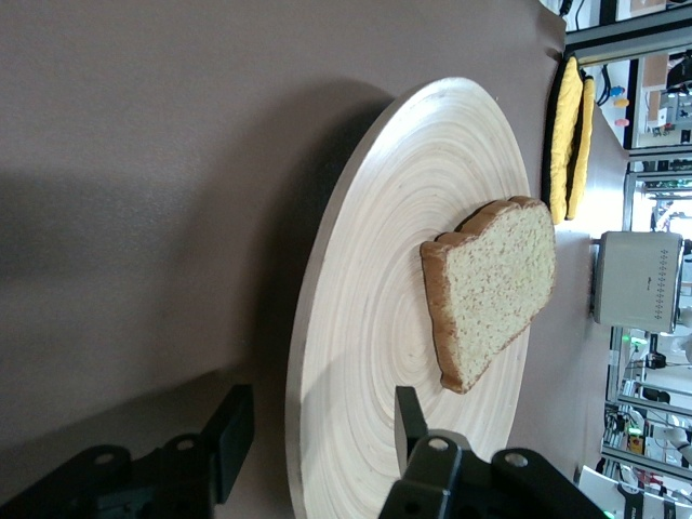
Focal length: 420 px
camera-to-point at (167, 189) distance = 147 millimeters
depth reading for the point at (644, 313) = 1018 millimeters
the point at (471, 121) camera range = 264 millimeters
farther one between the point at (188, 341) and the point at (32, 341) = the point at (188, 341)
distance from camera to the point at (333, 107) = 217 millimeters
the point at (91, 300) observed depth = 129 millimeters
